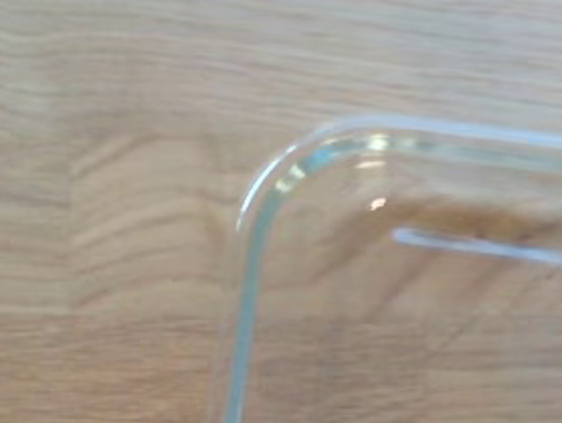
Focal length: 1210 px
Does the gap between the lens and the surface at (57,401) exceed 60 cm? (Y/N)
N
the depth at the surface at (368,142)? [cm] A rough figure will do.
33 cm
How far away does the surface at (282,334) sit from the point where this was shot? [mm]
334 mm
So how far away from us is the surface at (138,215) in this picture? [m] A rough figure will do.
0.34 m
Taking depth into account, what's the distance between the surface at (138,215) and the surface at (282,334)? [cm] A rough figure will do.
5 cm
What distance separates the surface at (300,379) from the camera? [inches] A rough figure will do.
13 in
